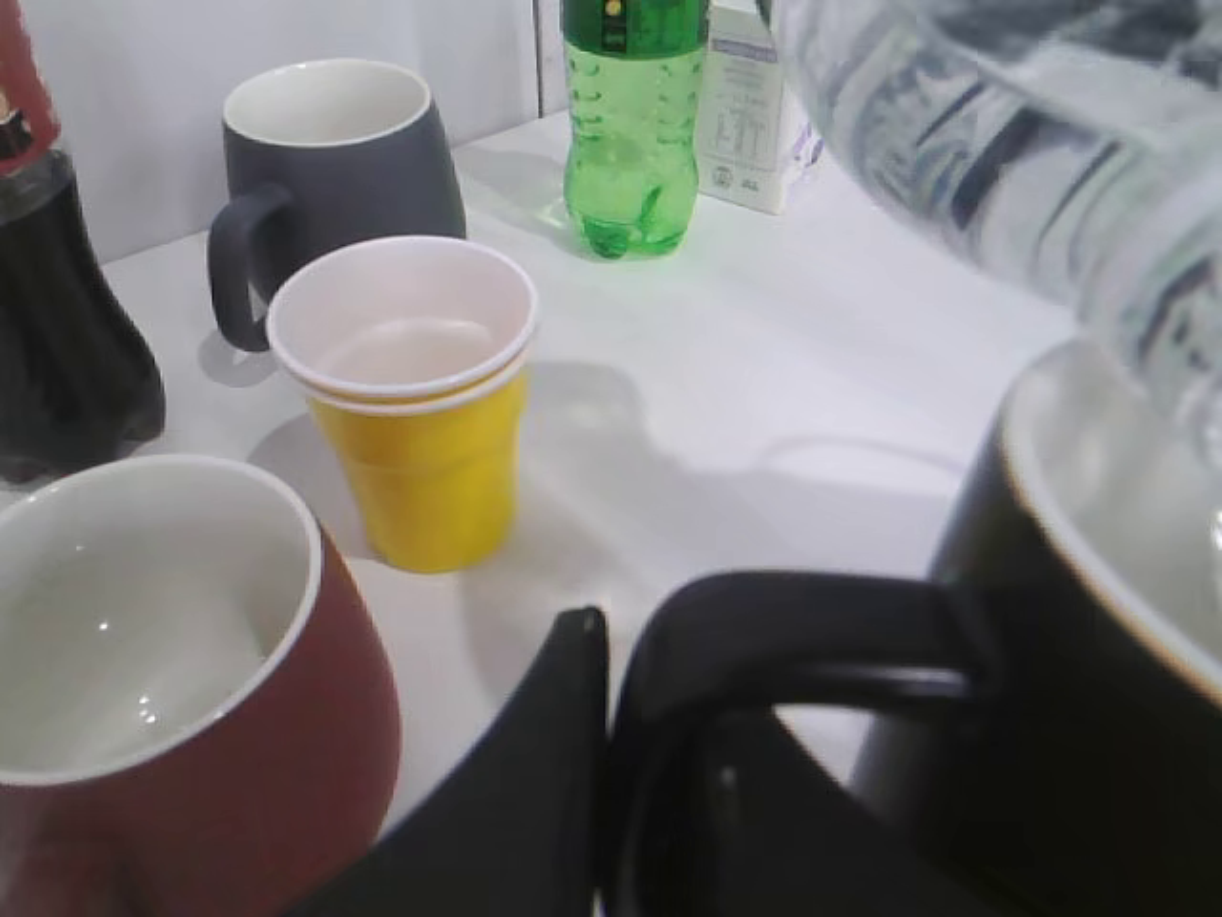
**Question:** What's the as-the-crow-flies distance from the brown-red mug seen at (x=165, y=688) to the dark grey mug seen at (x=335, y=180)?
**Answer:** The estimated distance from the dark grey mug seen at (x=335, y=180) to the brown-red mug seen at (x=165, y=688) is 18.9 centimeters.

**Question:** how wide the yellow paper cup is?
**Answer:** The physical width of the yellow paper cup comes out to 5.8 centimeters.

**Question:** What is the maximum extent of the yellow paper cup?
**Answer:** Along its longest axis, the yellow paper cup measures 9.8 centimeters.

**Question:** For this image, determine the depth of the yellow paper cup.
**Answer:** Seen from the camera, the yellow paper cup lies at a depth of 23.5 centimeters.

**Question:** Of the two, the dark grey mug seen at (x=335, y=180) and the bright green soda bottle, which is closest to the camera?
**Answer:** Out of the dark grey mug seen at (x=335, y=180) and the bright green soda bottle, closest to the camera is the dark grey mug.

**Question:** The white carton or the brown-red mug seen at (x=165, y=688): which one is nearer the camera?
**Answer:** Comparing the white carton and the brown-red mug seen at (x=165, y=688), the smaller distance from the camera belongs to the brown-red mug.

